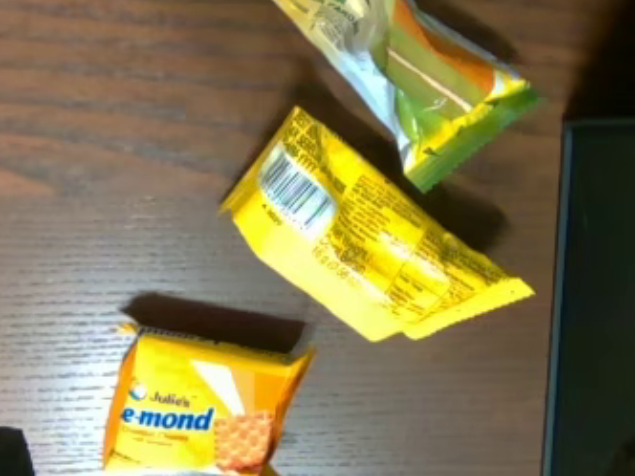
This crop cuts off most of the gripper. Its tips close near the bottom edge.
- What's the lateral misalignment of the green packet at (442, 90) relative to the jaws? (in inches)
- Something like 1.7 in right.
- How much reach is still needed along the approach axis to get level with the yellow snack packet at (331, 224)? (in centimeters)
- 12.5 cm or so.
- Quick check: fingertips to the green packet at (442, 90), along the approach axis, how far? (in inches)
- 5.5 in ahead.
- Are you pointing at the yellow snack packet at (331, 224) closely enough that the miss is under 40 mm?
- yes
